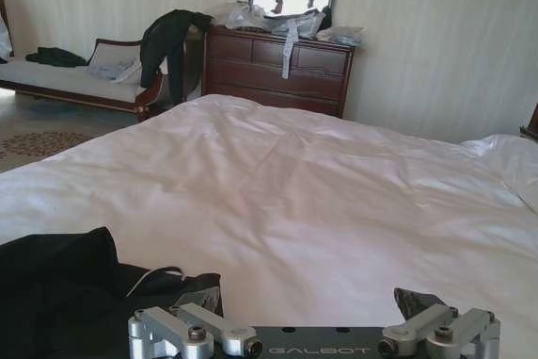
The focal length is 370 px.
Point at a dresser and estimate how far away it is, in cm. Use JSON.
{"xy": [242, 60], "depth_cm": 286.4}
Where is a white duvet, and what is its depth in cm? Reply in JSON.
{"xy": [317, 212], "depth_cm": 66.3}
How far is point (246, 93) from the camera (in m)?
2.95
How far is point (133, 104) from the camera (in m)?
2.87
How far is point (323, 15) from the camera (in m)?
2.76
